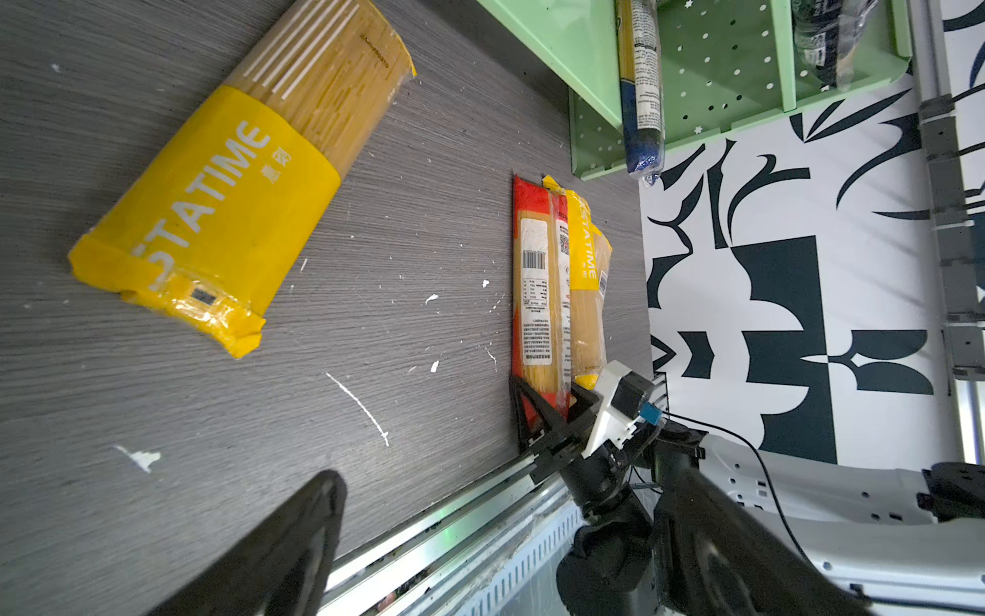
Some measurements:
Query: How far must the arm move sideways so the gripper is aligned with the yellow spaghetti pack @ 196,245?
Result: That's 160 millimeters left.
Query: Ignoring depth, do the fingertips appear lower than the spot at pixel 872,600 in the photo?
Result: No.
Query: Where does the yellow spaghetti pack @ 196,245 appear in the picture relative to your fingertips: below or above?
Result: The yellow spaghetti pack @ 196,245 appears above the fingertips in the picture.
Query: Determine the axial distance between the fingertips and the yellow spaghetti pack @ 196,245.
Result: About 113 millimeters along the axis.
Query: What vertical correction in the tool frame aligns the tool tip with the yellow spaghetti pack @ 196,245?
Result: That's 29 millimeters up, gripper frame.
